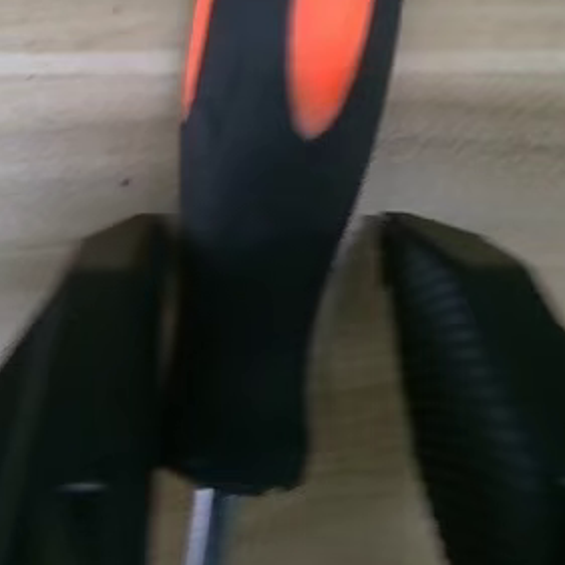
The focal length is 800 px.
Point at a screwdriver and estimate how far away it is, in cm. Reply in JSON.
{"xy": [296, 13], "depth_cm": 9.3}
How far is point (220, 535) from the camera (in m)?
0.093
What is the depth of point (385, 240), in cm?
10.8
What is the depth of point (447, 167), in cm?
10.9
